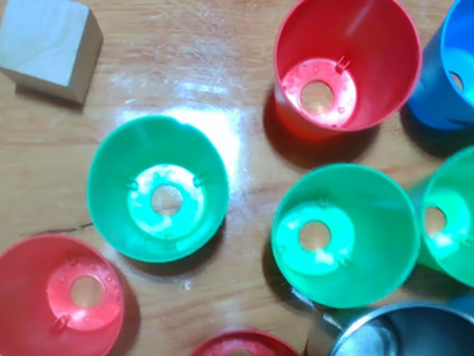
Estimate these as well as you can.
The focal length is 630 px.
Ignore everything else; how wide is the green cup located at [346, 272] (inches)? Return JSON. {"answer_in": 3.0}
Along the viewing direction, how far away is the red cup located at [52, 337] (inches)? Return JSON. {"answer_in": 15.8}
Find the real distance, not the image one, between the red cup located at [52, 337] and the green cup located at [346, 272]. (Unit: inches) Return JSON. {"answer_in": 7.6}
